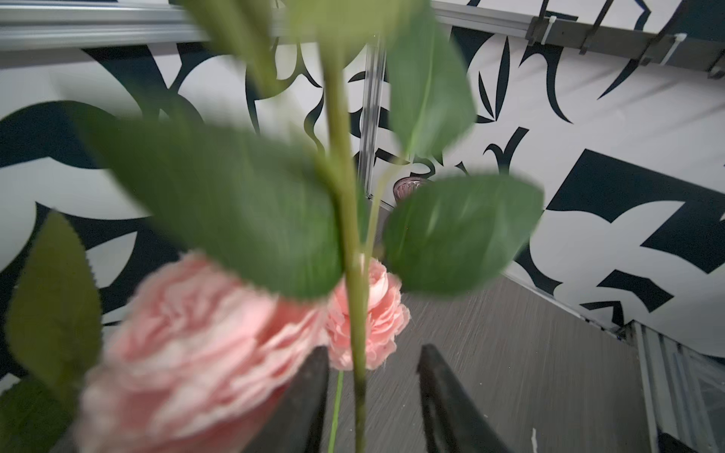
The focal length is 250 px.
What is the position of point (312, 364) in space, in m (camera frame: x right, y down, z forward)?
(-0.019, 0.044, 0.080)

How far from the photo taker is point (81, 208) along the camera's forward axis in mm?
313

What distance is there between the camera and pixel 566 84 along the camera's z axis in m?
0.447

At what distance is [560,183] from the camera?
0.518 metres

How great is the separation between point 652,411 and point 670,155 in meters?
0.401

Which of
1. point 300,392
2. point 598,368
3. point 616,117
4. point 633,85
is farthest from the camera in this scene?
point 598,368

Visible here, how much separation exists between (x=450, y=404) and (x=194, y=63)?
45.2 centimetres

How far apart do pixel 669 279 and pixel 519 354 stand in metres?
0.321

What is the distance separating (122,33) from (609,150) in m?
0.709

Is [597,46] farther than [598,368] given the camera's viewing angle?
No

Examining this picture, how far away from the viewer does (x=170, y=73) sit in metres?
0.328

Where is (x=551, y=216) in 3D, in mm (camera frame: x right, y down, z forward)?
(394, 0, 556)

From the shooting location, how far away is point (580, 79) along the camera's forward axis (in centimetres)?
43.4

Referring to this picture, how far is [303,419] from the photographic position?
63 millimetres

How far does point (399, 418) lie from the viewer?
1.251 ft

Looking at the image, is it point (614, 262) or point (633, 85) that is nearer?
point (633, 85)

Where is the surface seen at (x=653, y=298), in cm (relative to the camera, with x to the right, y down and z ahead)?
(57.2, 15.8, 51.5)

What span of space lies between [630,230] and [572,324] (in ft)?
0.678

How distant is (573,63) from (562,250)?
359 mm

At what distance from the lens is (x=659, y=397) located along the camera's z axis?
44.1 centimetres

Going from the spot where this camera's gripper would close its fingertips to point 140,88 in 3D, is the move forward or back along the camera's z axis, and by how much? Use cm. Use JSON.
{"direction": "forward", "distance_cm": 21.7}

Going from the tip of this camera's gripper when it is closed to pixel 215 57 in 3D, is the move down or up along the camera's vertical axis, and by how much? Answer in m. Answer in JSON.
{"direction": "up", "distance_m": 0.263}

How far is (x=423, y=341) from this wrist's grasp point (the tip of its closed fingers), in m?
0.423

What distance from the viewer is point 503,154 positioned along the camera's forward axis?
0.557 m

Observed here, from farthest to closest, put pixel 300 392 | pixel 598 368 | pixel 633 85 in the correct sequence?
pixel 598 368, pixel 633 85, pixel 300 392

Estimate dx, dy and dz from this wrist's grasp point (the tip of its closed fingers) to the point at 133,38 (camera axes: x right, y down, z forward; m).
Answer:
(-0.248, -0.225, 0.170)

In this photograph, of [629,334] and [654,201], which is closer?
[654,201]
